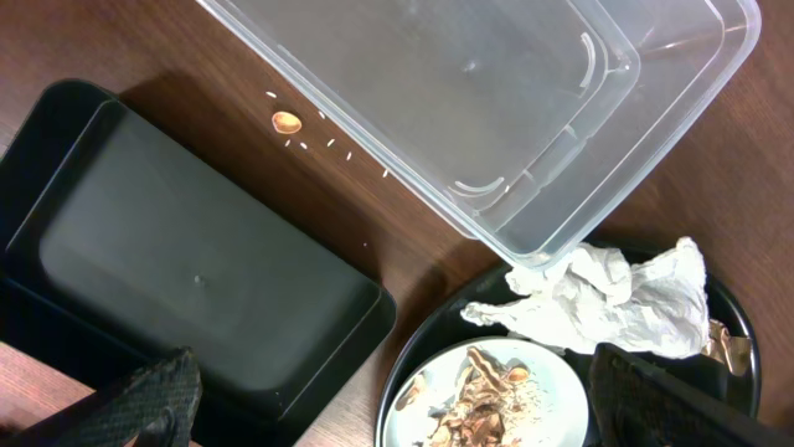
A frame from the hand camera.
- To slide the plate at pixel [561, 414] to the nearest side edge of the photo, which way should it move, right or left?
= right
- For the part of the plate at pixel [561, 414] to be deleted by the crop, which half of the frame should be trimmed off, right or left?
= right
